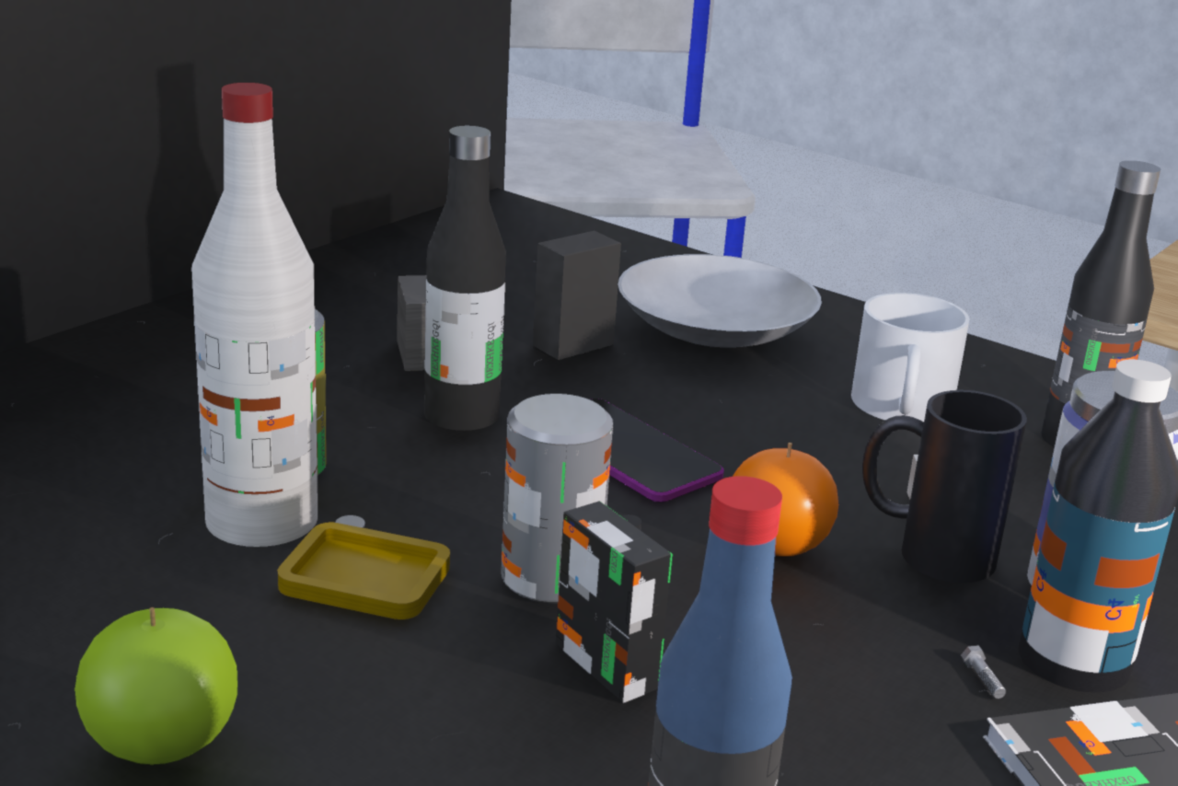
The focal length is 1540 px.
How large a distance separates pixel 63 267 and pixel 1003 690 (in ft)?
2.759

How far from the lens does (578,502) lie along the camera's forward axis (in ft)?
3.139

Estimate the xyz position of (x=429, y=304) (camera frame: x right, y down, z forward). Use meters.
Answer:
(-0.122, -0.068, 1.171)

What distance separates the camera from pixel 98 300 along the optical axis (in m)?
1.343

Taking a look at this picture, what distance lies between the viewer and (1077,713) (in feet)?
2.939

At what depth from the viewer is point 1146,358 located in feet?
9.846

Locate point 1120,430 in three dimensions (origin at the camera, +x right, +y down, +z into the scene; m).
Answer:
(0.305, 0.021, 0.883)

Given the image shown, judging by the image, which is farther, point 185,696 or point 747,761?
point 185,696

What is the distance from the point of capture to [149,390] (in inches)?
48.43

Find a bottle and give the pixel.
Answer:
[465,294]

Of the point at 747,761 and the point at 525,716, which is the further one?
the point at 525,716

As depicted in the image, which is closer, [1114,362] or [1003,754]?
[1003,754]

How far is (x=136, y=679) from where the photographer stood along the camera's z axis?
78.7cm

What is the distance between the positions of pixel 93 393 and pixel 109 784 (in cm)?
47.9

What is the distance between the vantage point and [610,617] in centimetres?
89.1

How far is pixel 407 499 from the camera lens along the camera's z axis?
1.099 metres

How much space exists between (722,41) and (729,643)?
3.723 m

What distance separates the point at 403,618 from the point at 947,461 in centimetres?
36.8
